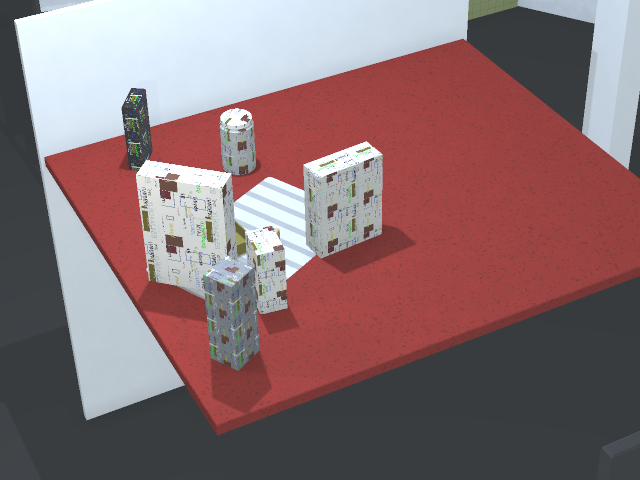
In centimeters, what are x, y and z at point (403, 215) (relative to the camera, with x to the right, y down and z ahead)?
(19.6, -5.8, 313.4)

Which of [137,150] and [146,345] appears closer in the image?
[137,150]

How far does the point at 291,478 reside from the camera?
372.4 centimetres

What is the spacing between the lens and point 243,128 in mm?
3199

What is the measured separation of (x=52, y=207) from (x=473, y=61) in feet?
3.98

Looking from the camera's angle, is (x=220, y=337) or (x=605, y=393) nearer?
(x=220, y=337)

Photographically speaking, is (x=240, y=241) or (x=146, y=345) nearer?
(x=240, y=241)

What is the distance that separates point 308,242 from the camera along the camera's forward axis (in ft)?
9.96

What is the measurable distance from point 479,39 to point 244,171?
2.65m

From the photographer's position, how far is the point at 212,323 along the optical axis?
8.813 feet

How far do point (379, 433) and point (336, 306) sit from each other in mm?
1071

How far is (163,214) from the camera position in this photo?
9.280 ft

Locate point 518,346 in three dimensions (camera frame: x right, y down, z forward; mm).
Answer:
(615, 330, 4139)

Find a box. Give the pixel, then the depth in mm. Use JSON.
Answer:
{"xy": [231, 312], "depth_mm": 2631}

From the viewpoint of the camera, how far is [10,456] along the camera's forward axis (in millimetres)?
3812

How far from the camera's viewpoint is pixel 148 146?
332.7 centimetres

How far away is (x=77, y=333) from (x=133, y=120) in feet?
2.58

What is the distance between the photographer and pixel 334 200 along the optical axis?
2936mm
